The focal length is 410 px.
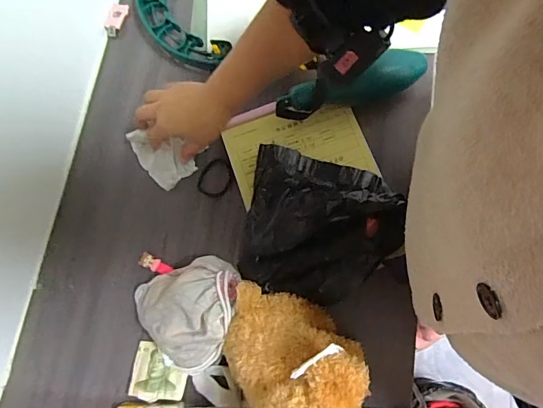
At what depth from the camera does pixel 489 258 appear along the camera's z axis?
0.204m

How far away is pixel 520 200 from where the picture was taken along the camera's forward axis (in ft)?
0.586

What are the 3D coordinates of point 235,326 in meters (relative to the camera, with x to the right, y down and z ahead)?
(-0.037, 0.141, 0.501)

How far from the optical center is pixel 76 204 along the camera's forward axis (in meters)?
0.639

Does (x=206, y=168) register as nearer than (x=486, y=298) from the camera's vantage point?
No

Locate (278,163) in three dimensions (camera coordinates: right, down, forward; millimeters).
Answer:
(12, -55, 561)

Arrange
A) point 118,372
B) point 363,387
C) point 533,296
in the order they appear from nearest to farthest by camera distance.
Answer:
point 533,296 < point 363,387 < point 118,372

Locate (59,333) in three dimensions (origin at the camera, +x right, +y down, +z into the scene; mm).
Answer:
(-271, 169, 615)

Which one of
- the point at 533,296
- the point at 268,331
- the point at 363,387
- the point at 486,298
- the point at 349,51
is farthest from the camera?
the point at 268,331

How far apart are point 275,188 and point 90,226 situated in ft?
0.884

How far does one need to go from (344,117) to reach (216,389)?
399 mm

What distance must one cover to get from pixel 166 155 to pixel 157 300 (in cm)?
20.1

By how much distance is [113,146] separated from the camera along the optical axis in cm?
66.3

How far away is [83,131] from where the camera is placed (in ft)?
2.179

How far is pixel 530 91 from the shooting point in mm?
164

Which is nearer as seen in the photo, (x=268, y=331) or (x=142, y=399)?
(x=268, y=331)

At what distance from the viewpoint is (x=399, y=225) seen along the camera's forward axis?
1.685 ft

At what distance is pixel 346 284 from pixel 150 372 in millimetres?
268

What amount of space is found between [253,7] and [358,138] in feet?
1.362

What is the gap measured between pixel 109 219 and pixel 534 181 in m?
0.572

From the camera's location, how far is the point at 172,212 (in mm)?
615

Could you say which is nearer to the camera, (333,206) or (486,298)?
(486,298)

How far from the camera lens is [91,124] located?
0.665 meters
